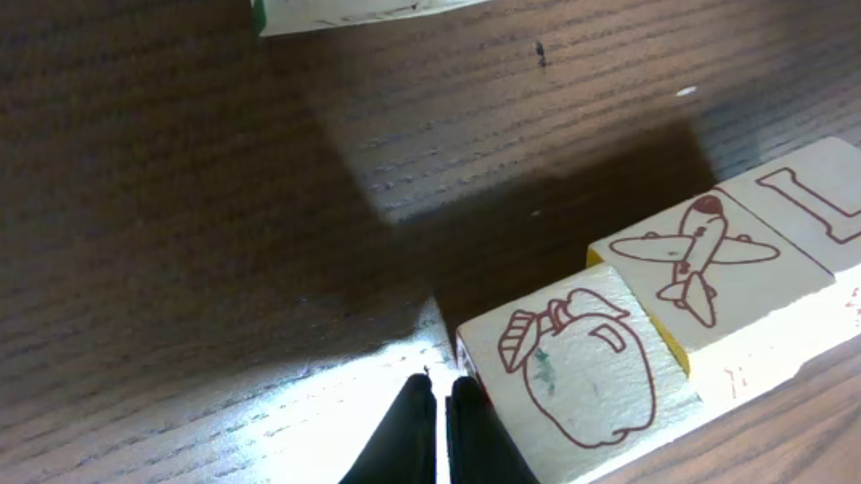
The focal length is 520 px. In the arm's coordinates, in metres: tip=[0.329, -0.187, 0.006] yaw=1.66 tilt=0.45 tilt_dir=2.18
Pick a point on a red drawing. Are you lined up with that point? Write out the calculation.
Red drawing: at (548, 340)
Going straight down, the gripper lands at: (411, 363)
Gap right in the picture: about 0.014 m
Gap up in the picture: about 0.016 m
Picture right, in the arm's axes = (cos(yaw), sin(yaw)) = (cos(1.66), sin(1.66)) = (-0.089, 0.996)
Picture up, in the arm's axes = (-sin(yaw), cos(yaw)) = (-0.996, -0.089)
Move = gap right * picture right + gap up * picture up = 0.014 * (-0.089, 0.996) + 0.016 * (-0.996, -0.089) = (-0.017, 0.013) m
New position = tip + move = (0.329, -0.187) + (-0.017, 0.013) = (0.312, -0.174) m
Distance to move = sqrt((-0.017)^2 + 0.013^2) = 0.021 m
Lined up (within 0.02 m)? 0.021 >= 0.02, so no
